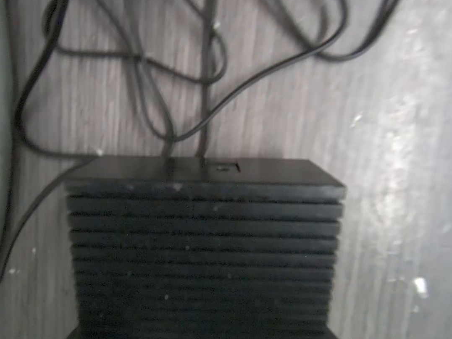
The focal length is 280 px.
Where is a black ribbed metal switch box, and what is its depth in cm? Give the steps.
Position in the image: (203, 241)
Endpoints: (72, 261), (333, 268)
Size in pixels = sqrt((333 - 72)**2 + (268 - 261)**2) = 261 px
Real size ~ 6.2 cm
Depth = focal length * real size / size in pixels = 280 * 6.2 / 261 = 6.7 cm
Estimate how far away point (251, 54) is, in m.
0.095
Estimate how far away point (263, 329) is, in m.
0.071
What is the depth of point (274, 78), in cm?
9.6
